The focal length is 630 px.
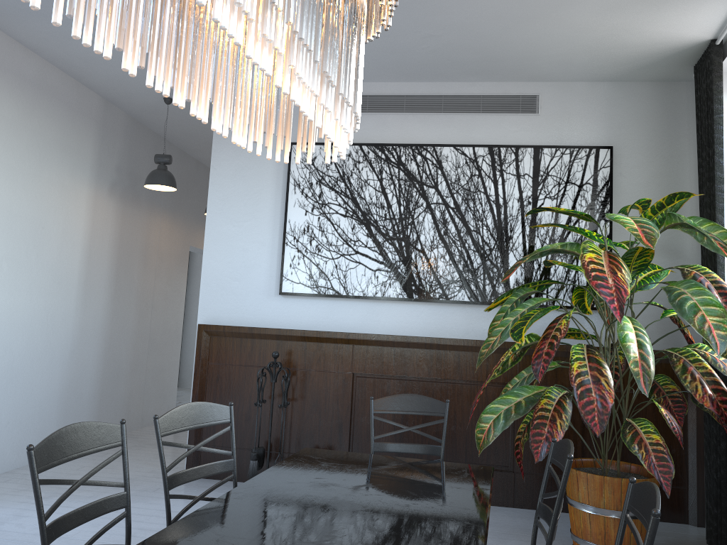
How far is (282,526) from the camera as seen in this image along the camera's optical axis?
1844 mm

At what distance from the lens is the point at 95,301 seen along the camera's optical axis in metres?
6.03

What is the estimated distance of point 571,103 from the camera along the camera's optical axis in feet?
16.5

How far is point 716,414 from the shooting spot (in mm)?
3125

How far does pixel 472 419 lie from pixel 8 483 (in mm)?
3459

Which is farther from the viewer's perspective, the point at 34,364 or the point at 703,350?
the point at 34,364

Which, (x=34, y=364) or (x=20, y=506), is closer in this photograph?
(x=20, y=506)

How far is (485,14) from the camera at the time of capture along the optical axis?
404 centimetres

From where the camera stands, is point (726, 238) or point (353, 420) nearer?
point (726, 238)

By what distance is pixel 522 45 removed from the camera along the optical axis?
4.44m

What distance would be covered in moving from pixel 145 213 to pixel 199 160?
5.11ft

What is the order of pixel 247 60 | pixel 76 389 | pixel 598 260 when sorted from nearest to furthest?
1. pixel 247 60
2. pixel 598 260
3. pixel 76 389

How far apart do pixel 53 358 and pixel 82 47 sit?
262 cm

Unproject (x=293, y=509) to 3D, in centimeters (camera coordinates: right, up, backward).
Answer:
(-22, -84, -201)

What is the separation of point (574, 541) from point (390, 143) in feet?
10.3

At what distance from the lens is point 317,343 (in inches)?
198

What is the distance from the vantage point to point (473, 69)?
16.1 ft

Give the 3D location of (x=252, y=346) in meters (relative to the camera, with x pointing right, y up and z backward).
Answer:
(-0.90, -0.81, -5.10)

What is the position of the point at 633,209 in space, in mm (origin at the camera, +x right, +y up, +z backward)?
(2082, 290, -4849)

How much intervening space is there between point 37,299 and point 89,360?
1005mm

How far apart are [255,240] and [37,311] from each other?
1888 mm

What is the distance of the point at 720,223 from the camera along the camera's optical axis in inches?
159

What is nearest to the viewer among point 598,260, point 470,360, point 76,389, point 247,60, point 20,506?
point 247,60
